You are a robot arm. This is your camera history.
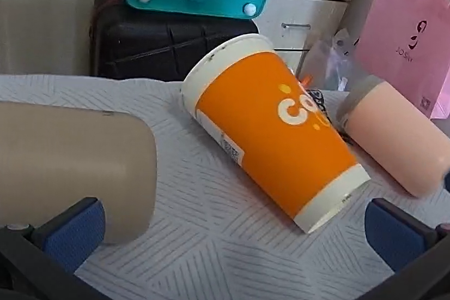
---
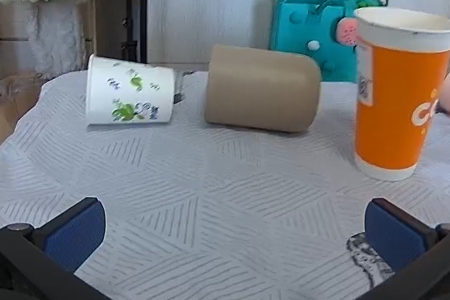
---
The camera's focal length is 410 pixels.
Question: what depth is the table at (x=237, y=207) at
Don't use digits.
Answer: Twenty-eight centimetres.

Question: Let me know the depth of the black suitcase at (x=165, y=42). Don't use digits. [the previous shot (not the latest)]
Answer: Seventy-nine centimetres.

